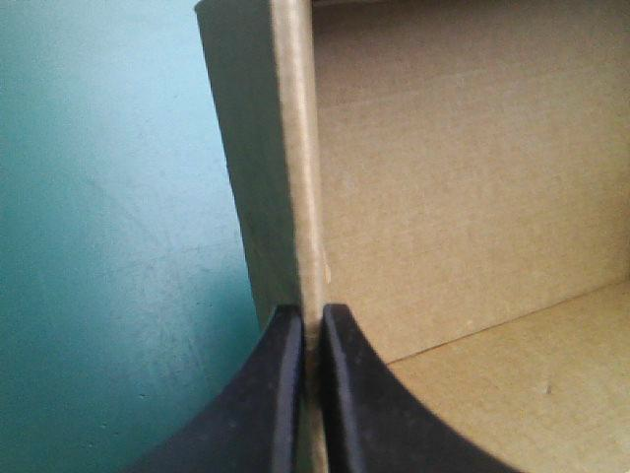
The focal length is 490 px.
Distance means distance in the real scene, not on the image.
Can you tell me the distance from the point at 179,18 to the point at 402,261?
35.4cm

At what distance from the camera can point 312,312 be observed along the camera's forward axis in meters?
0.109

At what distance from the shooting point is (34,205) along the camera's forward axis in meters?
0.374

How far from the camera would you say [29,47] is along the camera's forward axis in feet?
1.365

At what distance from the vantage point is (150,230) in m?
0.388

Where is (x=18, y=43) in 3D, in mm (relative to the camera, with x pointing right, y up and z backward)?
(-247, 142, -415)

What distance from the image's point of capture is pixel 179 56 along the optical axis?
449 mm

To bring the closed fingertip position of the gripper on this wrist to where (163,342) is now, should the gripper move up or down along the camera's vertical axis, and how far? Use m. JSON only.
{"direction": "down", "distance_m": 0.065}

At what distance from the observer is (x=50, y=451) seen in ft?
1.064

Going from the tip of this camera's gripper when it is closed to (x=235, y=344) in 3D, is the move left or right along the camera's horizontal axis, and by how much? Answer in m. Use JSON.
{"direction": "left", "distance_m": 0.060}

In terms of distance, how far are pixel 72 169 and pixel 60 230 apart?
1.98 inches

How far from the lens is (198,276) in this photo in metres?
0.385

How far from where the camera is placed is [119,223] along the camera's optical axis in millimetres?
384

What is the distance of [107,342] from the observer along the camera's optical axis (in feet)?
1.161

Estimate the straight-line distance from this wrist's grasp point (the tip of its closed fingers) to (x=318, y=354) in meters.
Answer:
0.011

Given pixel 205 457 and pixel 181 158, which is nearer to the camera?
pixel 205 457

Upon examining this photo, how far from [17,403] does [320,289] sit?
0.316 metres

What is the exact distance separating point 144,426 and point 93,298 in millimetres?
99

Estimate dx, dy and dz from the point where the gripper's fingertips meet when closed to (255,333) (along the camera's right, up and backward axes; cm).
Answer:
(-4.5, -6.4, -26.1)

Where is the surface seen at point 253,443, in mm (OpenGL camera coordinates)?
(-8, -30, -64)

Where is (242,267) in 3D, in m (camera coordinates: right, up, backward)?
(-0.056, -0.045, -0.395)

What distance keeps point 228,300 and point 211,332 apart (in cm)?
2.8

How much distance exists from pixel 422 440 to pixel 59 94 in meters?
0.430

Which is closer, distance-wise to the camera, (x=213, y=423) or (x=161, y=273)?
(x=213, y=423)

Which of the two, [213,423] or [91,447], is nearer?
[213,423]
